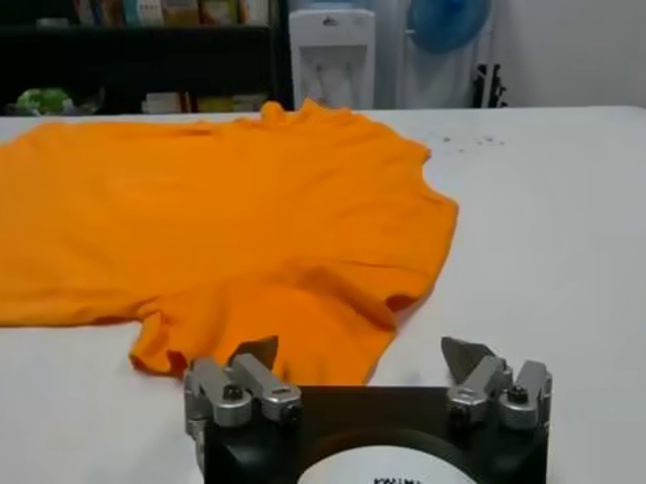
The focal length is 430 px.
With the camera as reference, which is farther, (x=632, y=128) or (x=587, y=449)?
(x=632, y=128)

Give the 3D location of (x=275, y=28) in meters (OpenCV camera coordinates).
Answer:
(-0.176, -0.799, 1.618)

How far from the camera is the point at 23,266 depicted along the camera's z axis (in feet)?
1.063

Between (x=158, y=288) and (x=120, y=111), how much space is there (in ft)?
6.682

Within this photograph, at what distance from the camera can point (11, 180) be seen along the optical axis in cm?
46.7

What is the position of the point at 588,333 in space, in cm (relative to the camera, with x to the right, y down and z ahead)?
(15.6, 5.4, 24.5)

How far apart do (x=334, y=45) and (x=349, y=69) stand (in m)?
0.099

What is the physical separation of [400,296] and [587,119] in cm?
52.9

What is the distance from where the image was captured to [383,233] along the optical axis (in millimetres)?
344

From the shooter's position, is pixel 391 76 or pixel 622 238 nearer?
pixel 622 238

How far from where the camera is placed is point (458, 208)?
1.249ft

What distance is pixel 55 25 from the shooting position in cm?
173.0

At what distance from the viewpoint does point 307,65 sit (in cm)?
155.1

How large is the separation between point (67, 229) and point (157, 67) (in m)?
1.817

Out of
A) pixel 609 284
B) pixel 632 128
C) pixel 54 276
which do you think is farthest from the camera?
pixel 632 128

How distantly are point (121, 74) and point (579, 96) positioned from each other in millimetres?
2067

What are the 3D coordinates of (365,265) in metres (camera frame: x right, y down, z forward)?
(0.028, 0.015, 0.286)

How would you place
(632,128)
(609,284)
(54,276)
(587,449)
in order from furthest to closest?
(632,128) → (54,276) → (609,284) → (587,449)

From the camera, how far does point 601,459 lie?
0.180m

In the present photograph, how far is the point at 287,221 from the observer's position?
0.369 metres

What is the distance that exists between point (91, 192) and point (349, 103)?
1.329 m

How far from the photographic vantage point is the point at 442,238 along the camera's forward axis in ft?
1.095

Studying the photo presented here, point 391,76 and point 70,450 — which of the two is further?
point 391,76
